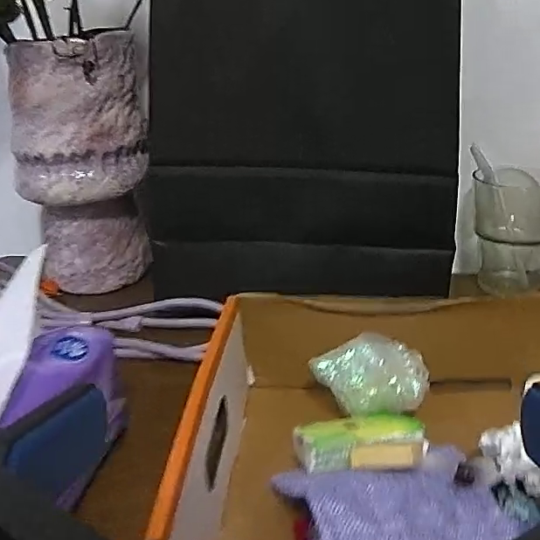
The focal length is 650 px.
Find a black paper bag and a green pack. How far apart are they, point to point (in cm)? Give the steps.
Black paper bag: at (306, 104), depth ≈ 51.5 cm
Green pack: at (358, 442), depth ≈ 33.2 cm
Difference across the image ≈ 21.4 cm
Depth difference = 51.5 − 33.2 = 18.3 cm
Distance = √(difference across the image² + depth difference²) = √(21.4² + 18.3²) = 28.2 cm
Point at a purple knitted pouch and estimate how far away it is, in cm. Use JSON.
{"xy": [396, 506], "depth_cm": 27.3}
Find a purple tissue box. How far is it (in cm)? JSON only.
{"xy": [29, 385], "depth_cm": 31.5}
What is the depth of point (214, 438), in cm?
33.2
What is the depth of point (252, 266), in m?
0.551
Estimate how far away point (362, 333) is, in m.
0.430
